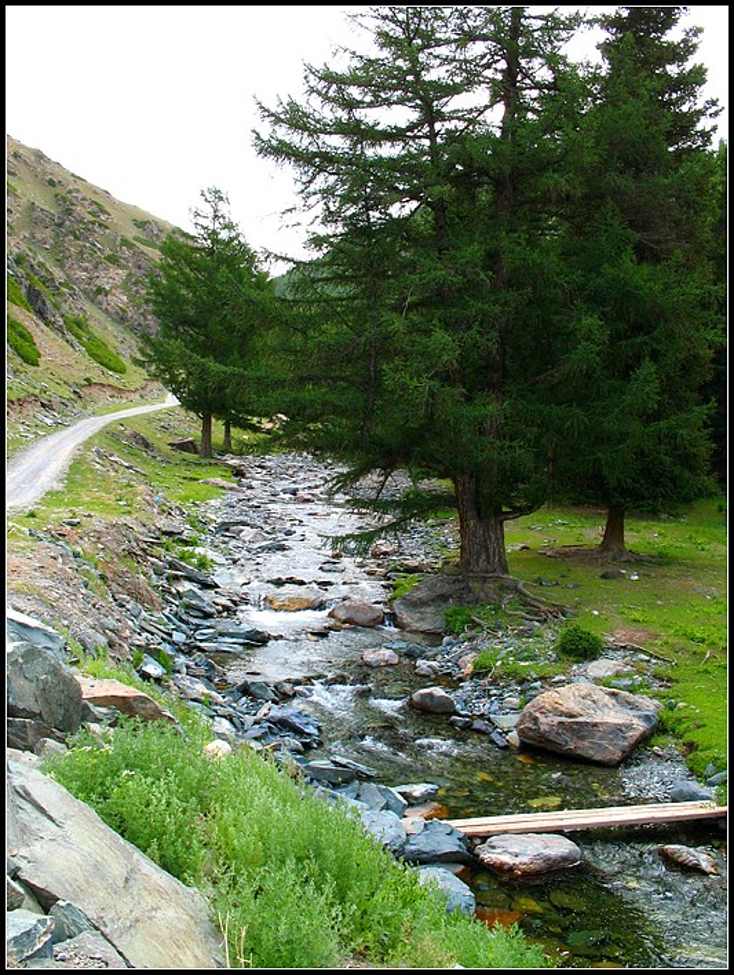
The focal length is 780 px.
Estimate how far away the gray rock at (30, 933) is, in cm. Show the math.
Edge pixels: (23, 909), (23, 962)
Physical size ≈ 27.9 cm
Apparent size = 962 − 909 = 53 px
Depth = focal length × physical size ÷ apparent size = 780 × 27.9 ÷ 53 = 410.6 cm
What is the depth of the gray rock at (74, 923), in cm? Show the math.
Edge pixels: (58, 900), (74, 938)
Physical size ≈ 23.2 cm
Apparent size = √((74 − 58)² + (938 − 900)²) = 41 px
Depth = focal length × physical size ÷ apparent size = 780 × 23.2 ÷ 41 = 441.4 cm
